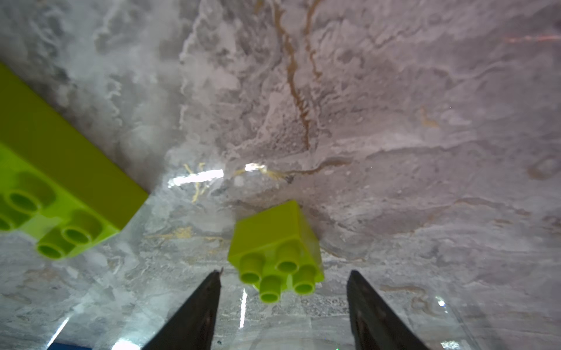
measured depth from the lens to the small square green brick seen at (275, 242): 7.6 cm
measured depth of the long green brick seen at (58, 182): 6.3 cm
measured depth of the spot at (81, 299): 13.6 cm
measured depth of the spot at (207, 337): 8.4 cm
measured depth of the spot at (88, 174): 7.0 cm
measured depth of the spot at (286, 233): 7.7 cm
